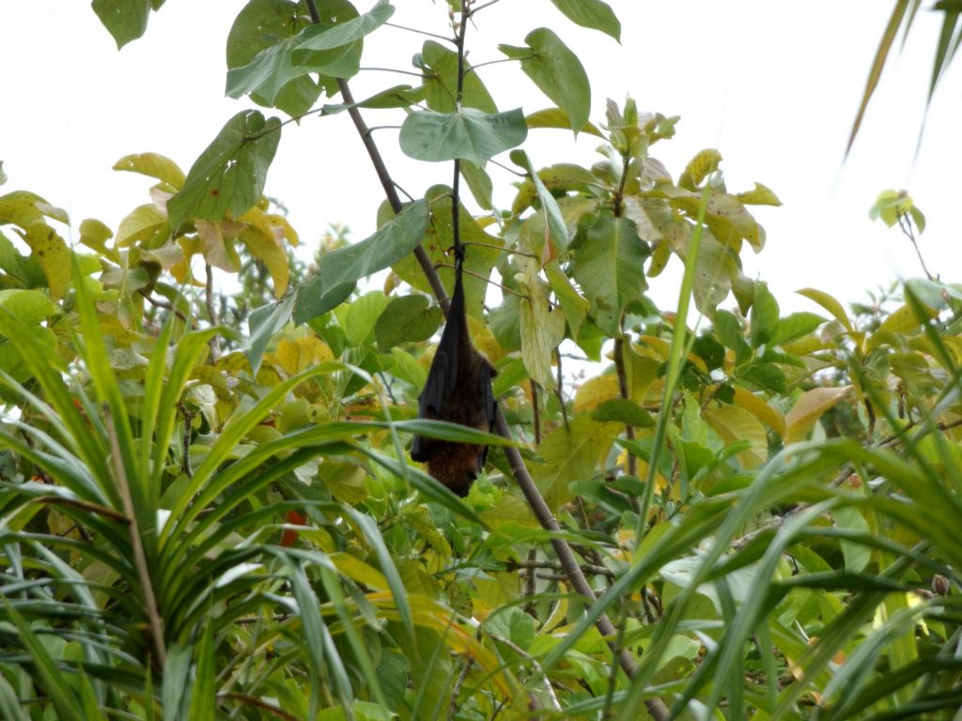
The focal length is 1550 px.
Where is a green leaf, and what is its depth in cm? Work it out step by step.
Position in the image: (361, 262)
Endpoints: (294, 312), (428, 210)
Size in the image = sqrt((428 - 294)**2 + (312 - 210)**2) = 168 px
Physical size ~ 17.0 cm
Depth = focal length * physical size / size in the image = 1550 * 17.0 / 168 = 156.8 cm
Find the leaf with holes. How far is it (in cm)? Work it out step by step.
Position in the image: (461, 134)
Endpoints: (398, 138), (527, 130)
Size in the image = sqrt((527 - 398)**2 + (138 - 130)**2) = 129 px
Physical size ~ 12.3 cm
Depth = focal length * physical size / size in the image = 1550 * 12.3 / 129 = 147.8 cm
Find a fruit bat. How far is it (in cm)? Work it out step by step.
Position in the image: (455, 398)
Endpoints: (453, 490), (461, 248)
Size in the image = sqrt((461 - 453)**2 + (490 - 248)**2) = 242 px
Physical size ~ 28.7 cm
Depth = focal length * physical size / size in the image = 1550 * 28.7 / 242 = 183.8 cm
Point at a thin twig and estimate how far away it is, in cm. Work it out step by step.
Position in the image: (627, 397)
Endpoints: (618, 337), (638, 511)
Size in the image = sqrt((638 - 618)**2 + (511 - 337)**2) = 175 px
Physical size ~ 22.3 cm
Depth = focal length * physical size / size in the image = 1550 * 22.3 / 175 = 197.5 cm
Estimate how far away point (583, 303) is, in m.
1.731
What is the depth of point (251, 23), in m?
1.823
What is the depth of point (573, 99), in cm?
168.6
